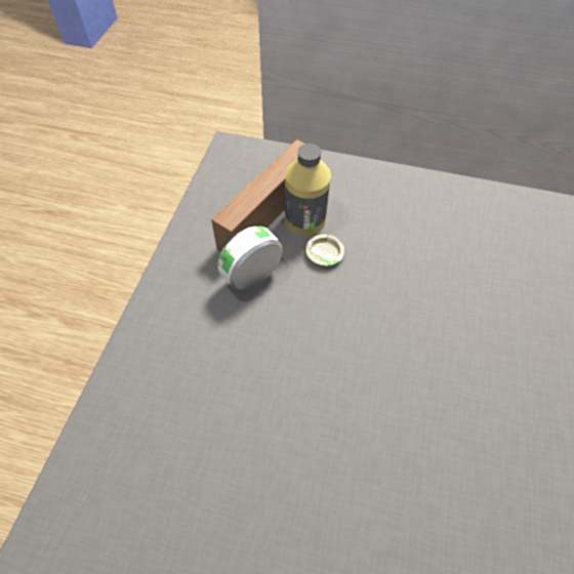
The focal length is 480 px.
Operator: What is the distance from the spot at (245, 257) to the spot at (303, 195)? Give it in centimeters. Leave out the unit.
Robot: 12
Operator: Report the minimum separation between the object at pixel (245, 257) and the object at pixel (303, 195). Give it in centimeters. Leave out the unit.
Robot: 5
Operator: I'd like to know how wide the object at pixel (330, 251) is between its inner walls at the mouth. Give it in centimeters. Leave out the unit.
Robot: 4
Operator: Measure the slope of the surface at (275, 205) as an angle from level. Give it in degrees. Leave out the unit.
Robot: 90
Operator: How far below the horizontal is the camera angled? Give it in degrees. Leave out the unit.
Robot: 57
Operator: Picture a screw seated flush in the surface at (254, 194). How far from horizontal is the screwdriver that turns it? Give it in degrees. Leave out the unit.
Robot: 90
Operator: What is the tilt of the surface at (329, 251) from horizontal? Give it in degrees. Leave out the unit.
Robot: 0
